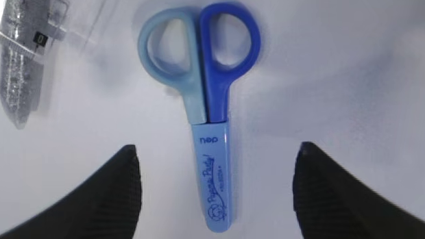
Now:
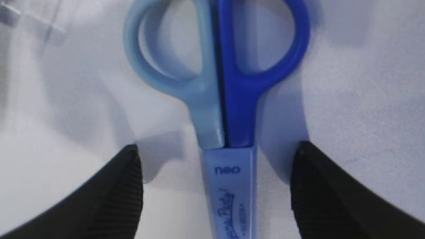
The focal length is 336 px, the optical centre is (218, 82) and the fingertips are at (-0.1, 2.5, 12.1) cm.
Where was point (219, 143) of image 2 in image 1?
[203, 120]
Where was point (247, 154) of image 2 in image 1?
[222, 128]
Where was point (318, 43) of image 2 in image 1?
[267, 49]
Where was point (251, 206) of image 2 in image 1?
[226, 167]
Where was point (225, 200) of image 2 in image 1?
[207, 164]
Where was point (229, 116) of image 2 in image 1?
[209, 99]
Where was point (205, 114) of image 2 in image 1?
[192, 99]
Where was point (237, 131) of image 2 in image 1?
[215, 111]
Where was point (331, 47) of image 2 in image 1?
[276, 52]
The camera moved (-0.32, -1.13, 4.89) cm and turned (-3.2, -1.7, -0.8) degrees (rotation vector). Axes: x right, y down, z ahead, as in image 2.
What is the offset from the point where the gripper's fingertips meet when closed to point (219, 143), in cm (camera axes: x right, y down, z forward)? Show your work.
In image 1: (203, 120)
Lens distortion: small
Without the rotation = (203, 120) rotated by (3.2, 1.7, 0.8) degrees = (213, 101)
Parallax in y = 101 - 143 = -42 px
Pixels from centre = 101 - 82 = 19 px
Depth = (focal length * move down - pixels from centre * move ahead) / parallax = (336 * (-1.13) - 19 * 4.89) / (-42) = (-379.68 - 92.91) / (-42) = -472.59 / (-42) = 11.3 cm
Right of the camera = (x - centre x) * depth / focal length = (219 - 218) * 11.3 / 336 = 0.0 cm
Down from the camera = (y - centre y) * depth / focal length = (143 - 82) * 11.3 / 336 = 2.1 cm
From the fingertips = (right, down, depth) - fingertips = (0.0, 2.1, 11.3) - (-0.1, 2.5, 12.1) = (0.1, -0.4, -0.8) cm
Between the fingers? yes
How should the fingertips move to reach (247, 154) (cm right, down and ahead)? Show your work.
In image 1: (222, 128)
Lens distortion: small
Without the rotation = (222, 128) rotated by (3.2, 1.7, 0.8) degrees = (231, 109)
Parallax in y = 109 - 154 = -45 px
Pixels from centre = 109 - 82 = 27 px
Depth = (focal length * move down - pixels from centre * move ahead) / parallax = (336 * (-1.13) - 27 * 4.89) / (-45) = (-379.68 - 132.03) / (-45) = -511.71 / (-45) = 11.4 cm
Right of the camera = (x - centre x) * depth / focal length = (247 - 218) * 11.4 / 336 = 1.0 cm
Down from the camera = (y - centre y) * depth / focal length = (154 - 82) * 11.4 / 336 = 2.4 cm
From the fingertips = (right, down, depth) - fingertips = (1.0, 2.4, 11.4) - (-0.1, 2.5, 12.1) = (1.1, -0.1, -0.7) cm
Between the fingers? yes
